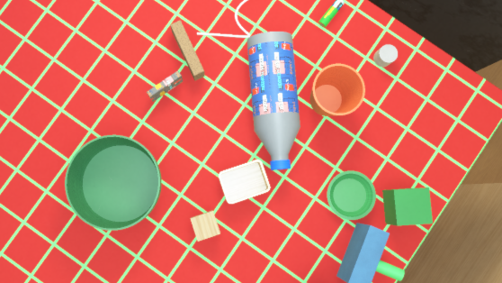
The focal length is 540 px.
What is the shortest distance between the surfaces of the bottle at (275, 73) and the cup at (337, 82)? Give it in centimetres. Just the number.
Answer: 2.0
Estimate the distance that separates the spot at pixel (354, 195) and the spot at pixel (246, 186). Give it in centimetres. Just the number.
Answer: 17.0
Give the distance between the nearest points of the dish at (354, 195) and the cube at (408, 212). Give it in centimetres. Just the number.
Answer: 1.5
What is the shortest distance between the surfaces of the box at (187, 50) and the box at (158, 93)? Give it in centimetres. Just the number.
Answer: 1.7
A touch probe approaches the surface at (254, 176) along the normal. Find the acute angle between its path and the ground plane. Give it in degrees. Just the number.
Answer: 90
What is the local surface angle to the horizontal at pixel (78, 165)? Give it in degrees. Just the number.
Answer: 85
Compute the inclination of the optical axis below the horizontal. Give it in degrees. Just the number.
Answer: 83
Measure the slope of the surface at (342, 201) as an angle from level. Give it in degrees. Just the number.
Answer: 1
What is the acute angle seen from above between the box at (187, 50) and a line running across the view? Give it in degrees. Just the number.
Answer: 65
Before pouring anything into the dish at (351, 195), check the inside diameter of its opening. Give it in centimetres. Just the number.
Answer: 6.6
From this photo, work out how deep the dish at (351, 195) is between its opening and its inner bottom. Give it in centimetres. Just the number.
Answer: 1.0
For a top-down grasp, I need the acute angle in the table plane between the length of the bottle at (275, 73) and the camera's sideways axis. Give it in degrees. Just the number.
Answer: 85
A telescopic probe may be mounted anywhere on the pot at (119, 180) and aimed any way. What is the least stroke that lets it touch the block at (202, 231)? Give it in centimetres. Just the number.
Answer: 5.5
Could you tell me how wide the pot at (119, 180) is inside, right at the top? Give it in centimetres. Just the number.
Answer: 13.1
